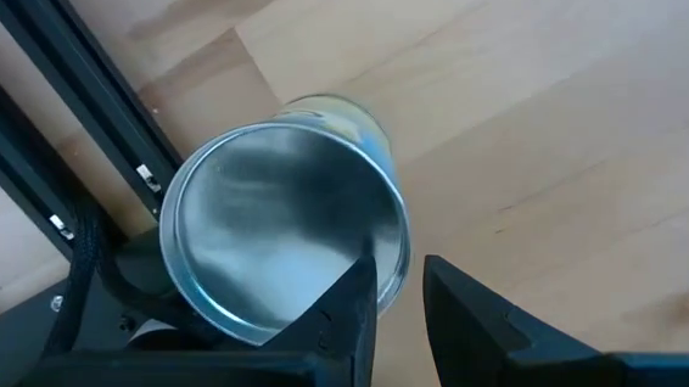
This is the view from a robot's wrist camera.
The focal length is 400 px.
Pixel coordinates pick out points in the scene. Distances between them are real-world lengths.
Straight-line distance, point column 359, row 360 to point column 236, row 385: 3.2 centimetres.
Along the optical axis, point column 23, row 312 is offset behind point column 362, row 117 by 4.1 centimetres.
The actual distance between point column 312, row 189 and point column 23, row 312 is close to 19.5 centimetres.
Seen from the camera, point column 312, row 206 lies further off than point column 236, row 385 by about 8.4 centimetres.
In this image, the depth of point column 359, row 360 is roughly 6.3 centimetres.
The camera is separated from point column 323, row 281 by 12.4 centimetres.
